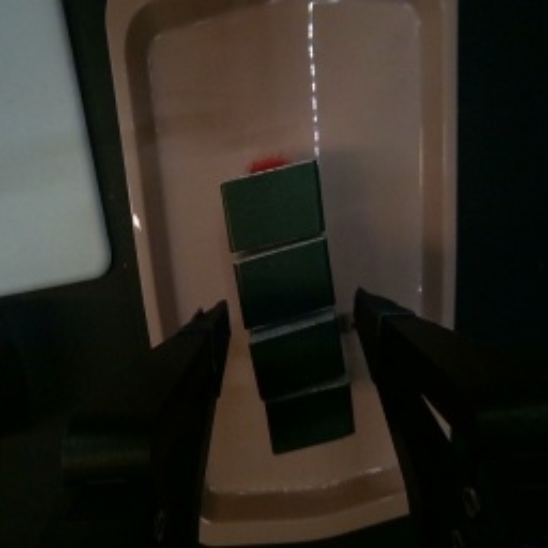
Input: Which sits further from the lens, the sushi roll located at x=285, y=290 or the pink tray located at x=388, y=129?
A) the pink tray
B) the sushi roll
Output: A) the pink tray
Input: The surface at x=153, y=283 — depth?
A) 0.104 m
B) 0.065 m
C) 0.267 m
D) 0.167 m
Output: D) 0.167 m
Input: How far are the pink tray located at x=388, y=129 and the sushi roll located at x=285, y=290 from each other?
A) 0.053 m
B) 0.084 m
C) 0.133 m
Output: B) 0.084 m
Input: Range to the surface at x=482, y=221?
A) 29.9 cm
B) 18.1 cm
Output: B) 18.1 cm
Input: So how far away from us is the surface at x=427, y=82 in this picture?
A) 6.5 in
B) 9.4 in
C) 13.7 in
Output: A) 6.5 in
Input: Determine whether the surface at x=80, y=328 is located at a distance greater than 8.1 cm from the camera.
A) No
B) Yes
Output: B) Yes
